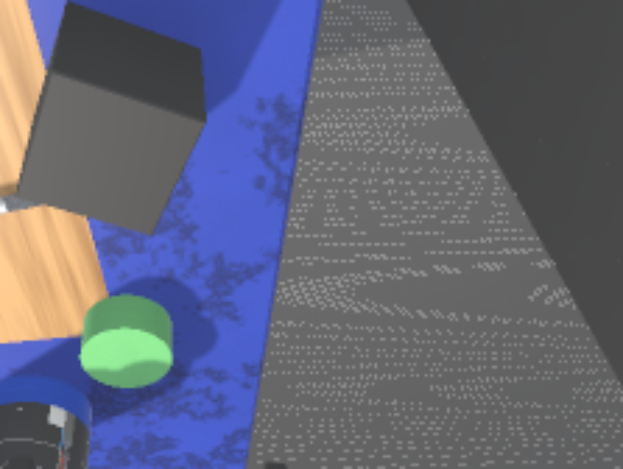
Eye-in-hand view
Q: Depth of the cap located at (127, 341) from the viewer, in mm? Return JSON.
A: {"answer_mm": 272}
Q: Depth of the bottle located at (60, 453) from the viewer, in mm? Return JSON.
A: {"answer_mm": 284}
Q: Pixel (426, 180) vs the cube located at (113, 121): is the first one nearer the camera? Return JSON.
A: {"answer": false}
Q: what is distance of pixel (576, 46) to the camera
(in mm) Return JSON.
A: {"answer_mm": 665}
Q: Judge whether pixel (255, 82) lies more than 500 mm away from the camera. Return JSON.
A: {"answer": false}
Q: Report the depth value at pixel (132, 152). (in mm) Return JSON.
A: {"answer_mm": 191}
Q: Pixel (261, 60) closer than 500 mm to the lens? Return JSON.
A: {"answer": true}
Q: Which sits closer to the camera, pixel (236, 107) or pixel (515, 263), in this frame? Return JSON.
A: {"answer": "pixel (236, 107)"}
